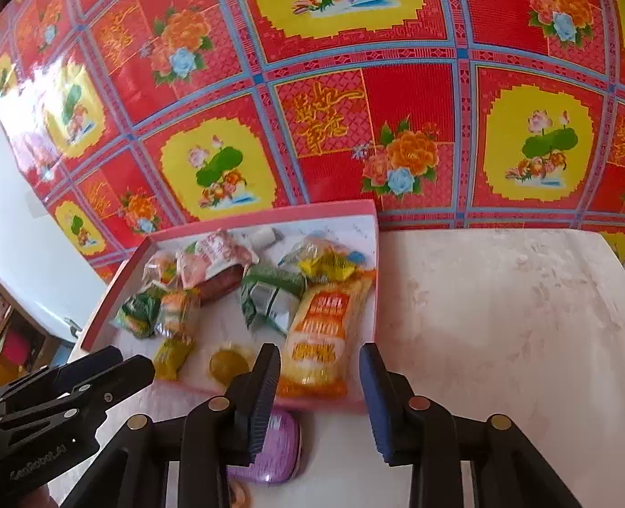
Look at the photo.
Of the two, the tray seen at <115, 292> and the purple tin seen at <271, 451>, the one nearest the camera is the purple tin.
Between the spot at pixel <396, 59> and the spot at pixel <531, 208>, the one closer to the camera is the spot at pixel <396, 59>.
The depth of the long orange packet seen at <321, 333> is 0.160 m.
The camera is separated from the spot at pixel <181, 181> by 0.251 m.
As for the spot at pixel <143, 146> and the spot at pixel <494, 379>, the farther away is the spot at pixel <143, 146>.
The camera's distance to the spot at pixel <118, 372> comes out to 0.112 m.
